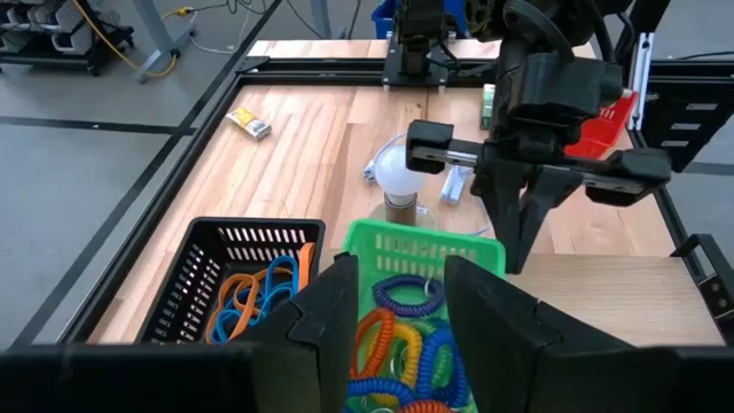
<question>Compute the depth of the surface at [415, 39] in camera coordinates.</question>
<answer>67.0 cm.</answer>
<question>Tell me the distance from the viewpoint to the surface at [174, 70].</question>
<answer>253.6 cm.</answer>
<question>Between the surface at [161, 77] and the surface at [254, 269], what's closest to the camera?</question>
<answer>The surface at [254, 269].</answer>
<question>Estimate depth: the surface at [122, 191].</question>
<answer>182.9 cm.</answer>
<question>The surface at [536, 64] — depth?</question>
<answer>23.0 cm.</answer>
<question>What is the distance between the camera and the surface at [242, 73]?</question>
<answer>78.9 cm.</answer>
<question>how far is it the surface at [254, 269] to the surface at [161, 77]</question>
<answer>269.0 cm.</answer>
